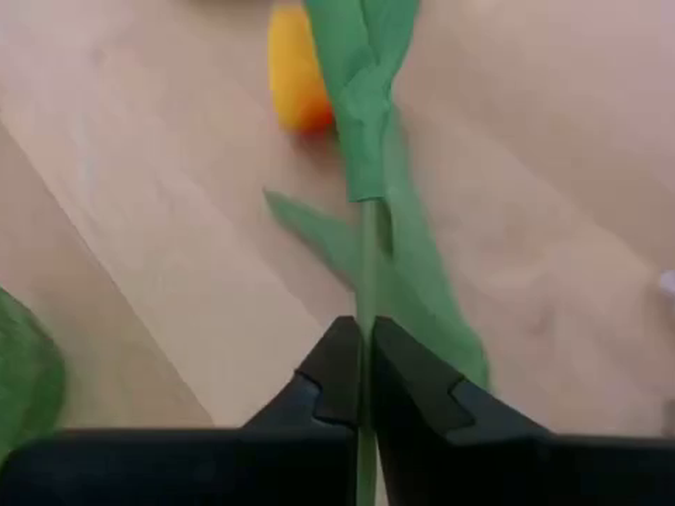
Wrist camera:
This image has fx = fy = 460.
From the lens, the spot at (603,252) is about 0.152 m away.
Judging by eye, the orange tulip at pixel (294,70) is 0.151 m from the camera.
Measured point to point, the spot at (546,293) and the orange tulip at pixel (294,70) are 0.110 m apart.
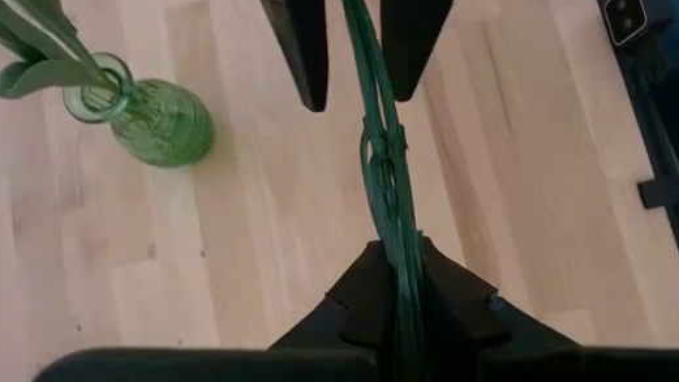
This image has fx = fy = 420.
From the lens, the green stem at pixel (375,125) is about 0.112 m away.
Judging by eye, the spot at (271,114) is 0.419 m from the camera.
Measured point to point, the green stem at pixel (375,125) and the spot at (271,114) are 0.321 m apart.
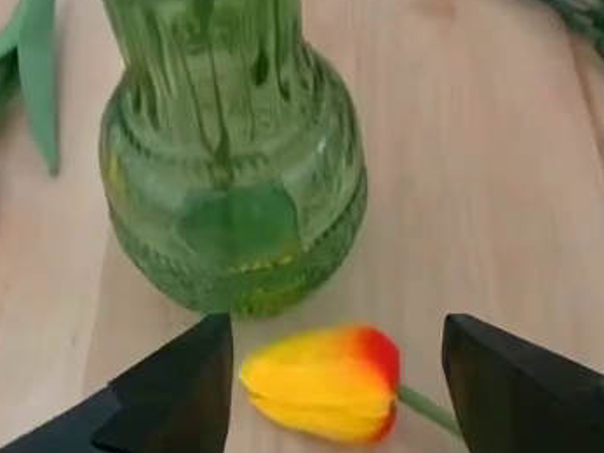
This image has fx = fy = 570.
From the lens, the spot at (507,202) is about 0.214 m away.
Judging by eye, the spot at (91,204) is 0.214 m from the camera.
Measured point to point, the spot at (91,204) and the green vase at pixel (223,140) are 0.111 m apart.
